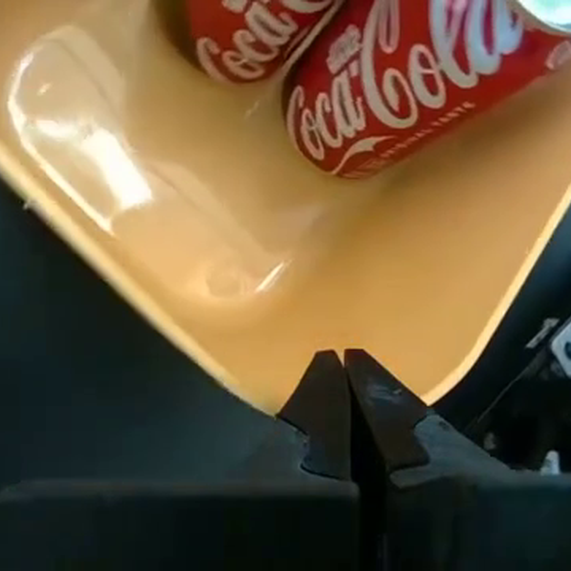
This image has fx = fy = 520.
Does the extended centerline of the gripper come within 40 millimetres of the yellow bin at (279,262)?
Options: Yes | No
Yes
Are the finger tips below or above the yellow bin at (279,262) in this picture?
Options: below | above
below
